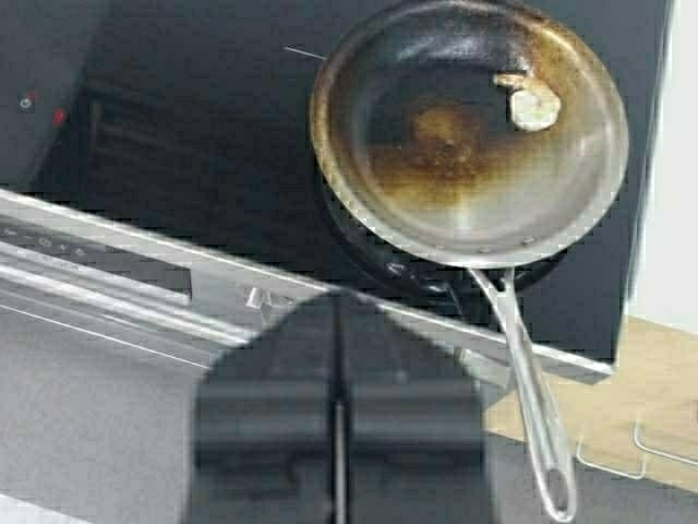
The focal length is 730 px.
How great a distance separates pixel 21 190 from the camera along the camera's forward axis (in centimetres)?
46.2

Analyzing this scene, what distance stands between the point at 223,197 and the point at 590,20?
30.2 centimetres

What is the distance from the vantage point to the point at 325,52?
50.6cm

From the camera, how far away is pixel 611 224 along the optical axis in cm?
51.8

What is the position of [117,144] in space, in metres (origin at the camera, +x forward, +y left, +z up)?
(0.475, 0.153, 0.090)

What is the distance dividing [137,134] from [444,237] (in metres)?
0.214

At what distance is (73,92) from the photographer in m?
0.487

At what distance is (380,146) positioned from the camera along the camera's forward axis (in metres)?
0.489

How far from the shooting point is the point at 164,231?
1.502 ft

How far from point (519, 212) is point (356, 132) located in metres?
0.122

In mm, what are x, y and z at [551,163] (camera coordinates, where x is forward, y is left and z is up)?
(486, -137, 80)

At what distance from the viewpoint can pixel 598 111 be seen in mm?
486

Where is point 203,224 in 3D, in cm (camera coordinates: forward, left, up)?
(46.1, 9.3, 3.6)

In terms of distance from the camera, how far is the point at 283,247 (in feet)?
1.506

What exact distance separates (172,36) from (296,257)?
0.187 metres

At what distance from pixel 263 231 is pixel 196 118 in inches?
3.72

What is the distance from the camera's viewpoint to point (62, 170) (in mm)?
468

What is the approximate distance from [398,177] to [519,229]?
87mm
